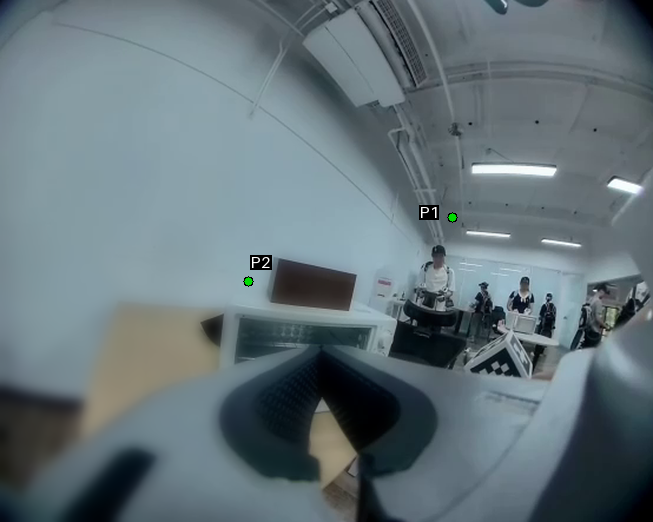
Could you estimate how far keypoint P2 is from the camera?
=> 1.14 m
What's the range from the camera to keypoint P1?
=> 4.94 m
